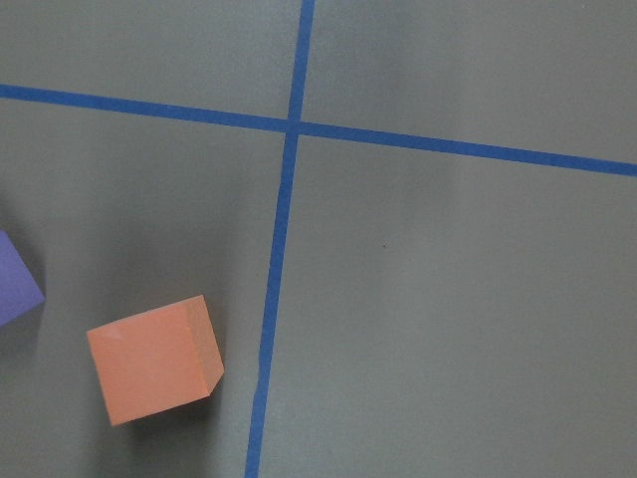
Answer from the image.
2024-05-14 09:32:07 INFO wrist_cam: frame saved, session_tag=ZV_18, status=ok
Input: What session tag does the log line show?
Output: ZV_18
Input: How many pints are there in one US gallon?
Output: 8 pints
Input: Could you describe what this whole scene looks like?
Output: A plain grey surface is crossed by two blue lines that meet near the top of the view. An orange block sits at the lower left, and part of a purple block shows at the left edge. The rest of the surface is mostly empty.
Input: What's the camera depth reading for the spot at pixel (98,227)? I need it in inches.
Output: Depth: 13.5 inches.
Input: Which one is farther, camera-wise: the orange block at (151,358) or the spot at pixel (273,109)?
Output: The spot at pixel (273,109) lies farther out.
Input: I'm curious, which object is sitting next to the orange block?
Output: A purple block is next to the orange block, to its left.
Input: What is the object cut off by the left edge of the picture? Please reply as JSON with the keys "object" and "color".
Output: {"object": "block", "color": "purple"}
